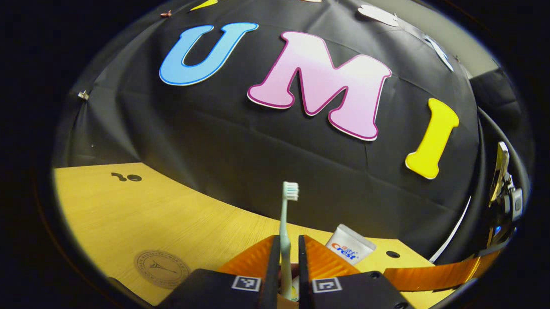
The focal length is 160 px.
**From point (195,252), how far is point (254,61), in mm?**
521

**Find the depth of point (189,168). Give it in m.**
0.462

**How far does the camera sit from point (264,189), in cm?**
44.0

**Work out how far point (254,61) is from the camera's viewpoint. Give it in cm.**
37.8

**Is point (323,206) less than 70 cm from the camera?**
yes

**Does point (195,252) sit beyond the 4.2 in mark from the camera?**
yes

